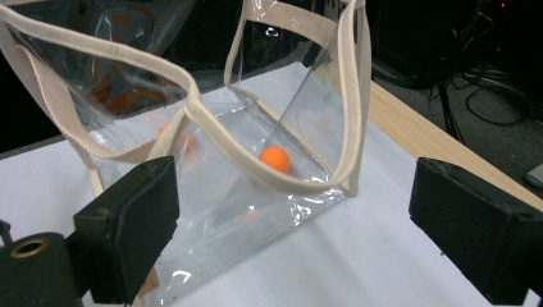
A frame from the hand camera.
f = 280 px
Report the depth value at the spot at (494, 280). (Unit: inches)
About 2.5 in
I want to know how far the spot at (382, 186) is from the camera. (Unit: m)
About 0.325 m
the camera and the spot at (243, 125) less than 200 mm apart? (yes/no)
No
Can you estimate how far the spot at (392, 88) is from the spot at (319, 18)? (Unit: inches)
About 53.6 in
